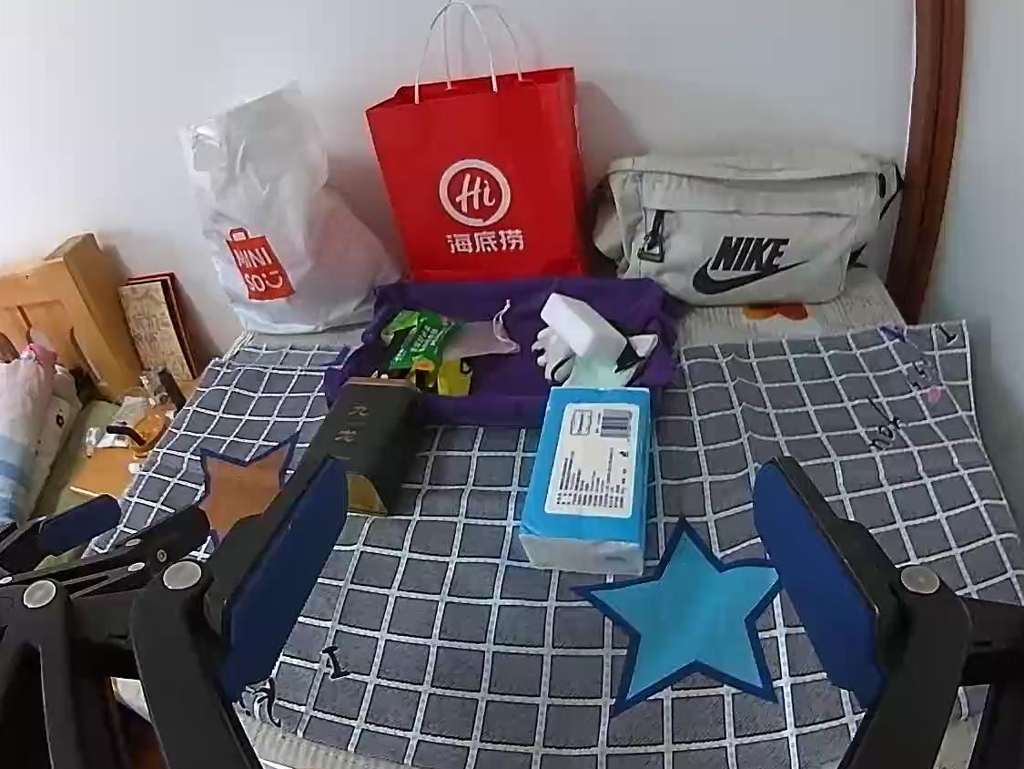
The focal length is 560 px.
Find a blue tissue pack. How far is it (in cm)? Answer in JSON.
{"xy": [582, 520], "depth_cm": 38.5}
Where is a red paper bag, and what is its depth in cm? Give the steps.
Location: (476, 158)
Opposite edges: (383, 177), (581, 160)
Size in the image = sqrt((581 - 383)^2 + (177 - 160)^2) = 199 px
True size ≈ 23.8 cm
Distance = focal length * true size / size in the image = 560 * 23.8 / 199 = 67.0 cm
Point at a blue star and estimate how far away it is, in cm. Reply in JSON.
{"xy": [688, 614], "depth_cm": 35.8}
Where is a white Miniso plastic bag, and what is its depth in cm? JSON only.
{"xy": [294, 257], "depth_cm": 61.5}
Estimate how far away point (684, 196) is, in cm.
62.3
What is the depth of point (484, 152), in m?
0.61
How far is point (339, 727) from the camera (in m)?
0.30
